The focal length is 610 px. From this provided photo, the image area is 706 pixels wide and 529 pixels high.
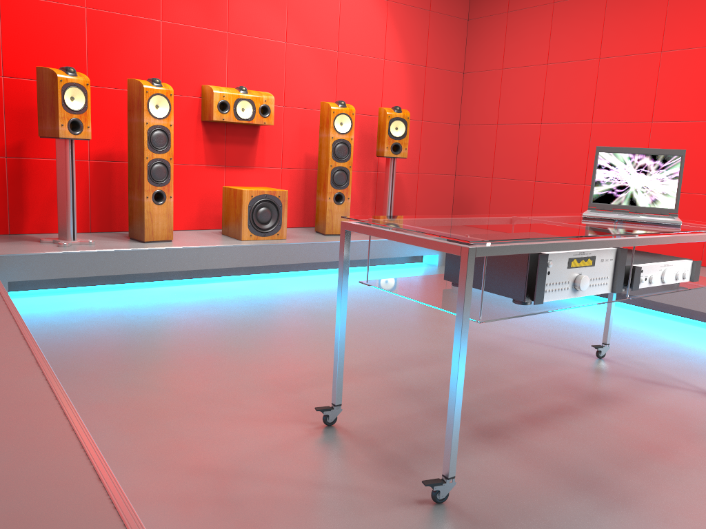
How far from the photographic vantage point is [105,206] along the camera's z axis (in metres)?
4.32

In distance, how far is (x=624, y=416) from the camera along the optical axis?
2.22 metres

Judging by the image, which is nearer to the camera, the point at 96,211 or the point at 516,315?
the point at 516,315

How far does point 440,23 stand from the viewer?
5.77 m

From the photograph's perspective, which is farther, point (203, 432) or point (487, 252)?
point (203, 432)

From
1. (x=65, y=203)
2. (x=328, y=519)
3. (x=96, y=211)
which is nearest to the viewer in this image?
(x=328, y=519)

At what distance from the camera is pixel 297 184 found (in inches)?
204

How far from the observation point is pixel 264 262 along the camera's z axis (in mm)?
4237

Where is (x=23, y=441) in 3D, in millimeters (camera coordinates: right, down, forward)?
(-690, 370, 1279)

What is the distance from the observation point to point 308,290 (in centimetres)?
400

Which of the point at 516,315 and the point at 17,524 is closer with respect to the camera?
the point at 17,524

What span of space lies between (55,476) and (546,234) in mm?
1322

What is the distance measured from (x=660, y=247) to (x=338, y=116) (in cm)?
260

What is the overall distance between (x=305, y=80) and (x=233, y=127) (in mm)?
764

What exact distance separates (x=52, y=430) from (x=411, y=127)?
4908mm

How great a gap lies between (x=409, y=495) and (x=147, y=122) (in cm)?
304

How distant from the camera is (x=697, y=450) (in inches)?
77.7

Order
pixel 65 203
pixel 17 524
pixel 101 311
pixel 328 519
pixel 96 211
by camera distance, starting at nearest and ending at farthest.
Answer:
pixel 17 524
pixel 328 519
pixel 101 311
pixel 65 203
pixel 96 211

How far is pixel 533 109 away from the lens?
539 centimetres

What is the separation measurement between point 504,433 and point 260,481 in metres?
0.84

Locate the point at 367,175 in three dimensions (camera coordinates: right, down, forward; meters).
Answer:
(0.14, -0.82, 5.59)

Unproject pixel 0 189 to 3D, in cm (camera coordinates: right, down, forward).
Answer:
(-227, -48, 393)

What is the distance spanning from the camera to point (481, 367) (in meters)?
2.67
